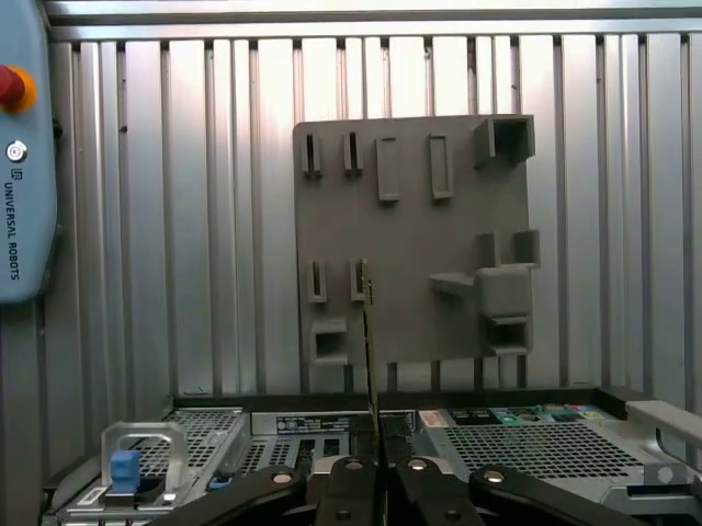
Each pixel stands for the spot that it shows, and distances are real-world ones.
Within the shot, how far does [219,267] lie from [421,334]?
190 mm

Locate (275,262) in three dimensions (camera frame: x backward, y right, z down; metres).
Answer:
(-0.390, -0.066, -0.006)

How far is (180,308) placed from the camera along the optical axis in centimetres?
38.9

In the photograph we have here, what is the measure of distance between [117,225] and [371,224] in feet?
0.745

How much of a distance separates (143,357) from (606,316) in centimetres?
42.4

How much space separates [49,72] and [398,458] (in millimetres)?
446

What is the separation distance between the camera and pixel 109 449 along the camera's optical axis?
0.247 m

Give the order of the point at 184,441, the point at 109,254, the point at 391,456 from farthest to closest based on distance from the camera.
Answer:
the point at 109,254 > the point at 184,441 > the point at 391,456

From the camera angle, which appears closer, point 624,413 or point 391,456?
point 391,456

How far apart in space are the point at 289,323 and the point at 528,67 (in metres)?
0.320

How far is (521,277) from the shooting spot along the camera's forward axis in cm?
25.1

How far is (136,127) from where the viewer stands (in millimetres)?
388

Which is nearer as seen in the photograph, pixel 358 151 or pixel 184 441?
pixel 184 441

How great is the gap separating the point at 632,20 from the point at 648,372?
0.325 meters

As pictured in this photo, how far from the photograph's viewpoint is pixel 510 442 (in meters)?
0.308

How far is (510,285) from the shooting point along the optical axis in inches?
9.87

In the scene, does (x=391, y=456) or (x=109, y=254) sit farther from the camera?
(x=109, y=254)

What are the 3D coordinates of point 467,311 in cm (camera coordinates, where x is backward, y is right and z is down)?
(-38.9, 10.6, 3.8)

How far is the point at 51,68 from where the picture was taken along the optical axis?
0.384 m

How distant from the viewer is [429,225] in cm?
38.6

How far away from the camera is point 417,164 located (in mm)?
385

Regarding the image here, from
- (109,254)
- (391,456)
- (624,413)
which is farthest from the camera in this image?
(109,254)

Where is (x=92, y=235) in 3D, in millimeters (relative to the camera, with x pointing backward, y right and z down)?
(-388, -231, -31)
